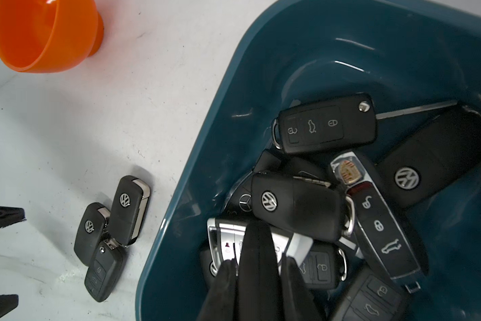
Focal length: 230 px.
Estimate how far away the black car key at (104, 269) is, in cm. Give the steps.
Actual span ~ 3.5 cm
Opposite edges: (90, 263), (119, 276)
Span in pixels = sqrt((119 - 90)**2 + (276 - 263)**2) = 32 px
Depth = focal length * actual span / span in pixels = 230 * 3.5 / 32 = 25.2 cm
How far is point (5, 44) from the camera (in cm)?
22.9
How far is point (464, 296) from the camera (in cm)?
12.3
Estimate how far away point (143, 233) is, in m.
0.24
